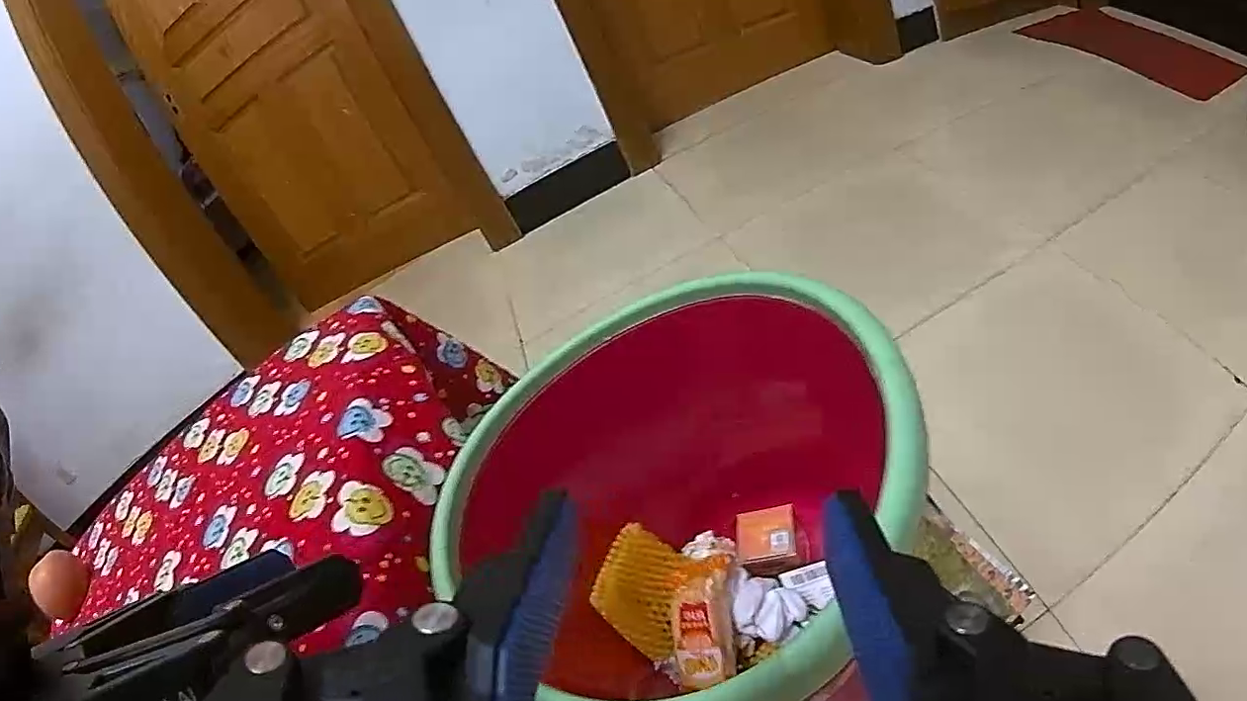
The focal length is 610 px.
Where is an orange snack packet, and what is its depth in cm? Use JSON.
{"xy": [700, 616], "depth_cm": 38.9}
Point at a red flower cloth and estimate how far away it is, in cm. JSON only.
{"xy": [319, 464], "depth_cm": 30.9}
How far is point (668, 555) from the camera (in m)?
0.426
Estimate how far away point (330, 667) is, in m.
0.066
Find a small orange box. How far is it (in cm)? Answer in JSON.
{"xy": [767, 536], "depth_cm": 43.6}
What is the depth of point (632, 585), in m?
0.398
